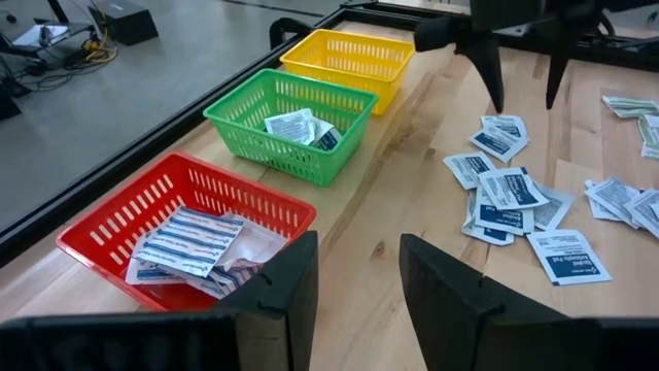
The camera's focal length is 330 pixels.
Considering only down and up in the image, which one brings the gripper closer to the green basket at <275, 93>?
up

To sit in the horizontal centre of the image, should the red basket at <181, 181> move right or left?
right

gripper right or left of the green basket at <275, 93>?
right

